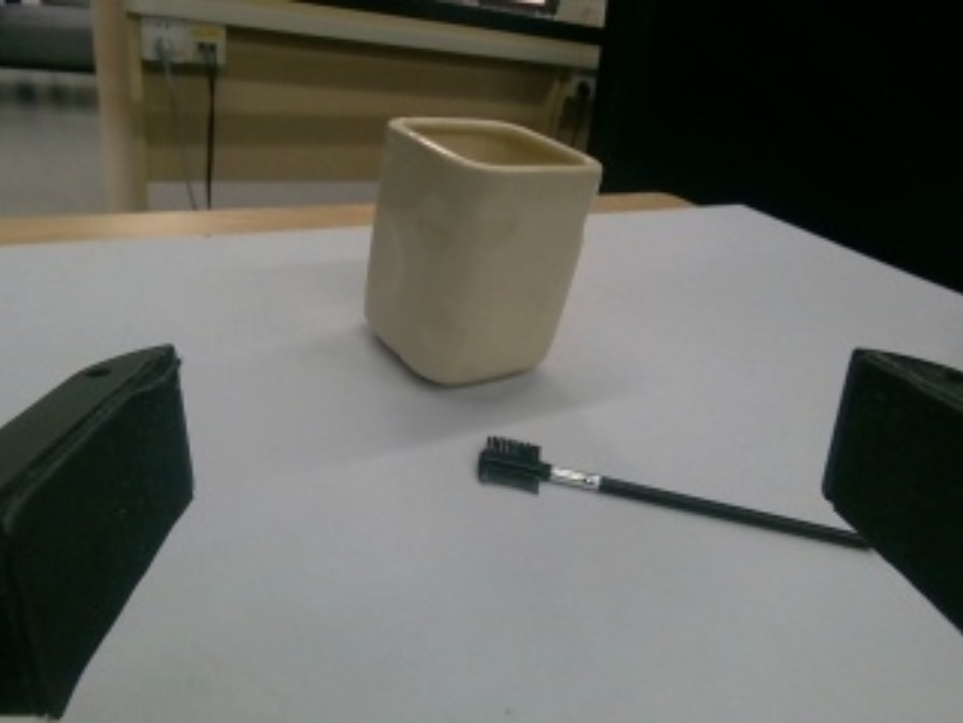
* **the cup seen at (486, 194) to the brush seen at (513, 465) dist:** 10.9 centimeters
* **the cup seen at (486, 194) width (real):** 9.3 centimeters
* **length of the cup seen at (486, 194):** 13.6 centimeters
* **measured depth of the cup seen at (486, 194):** 25.8 centimeters
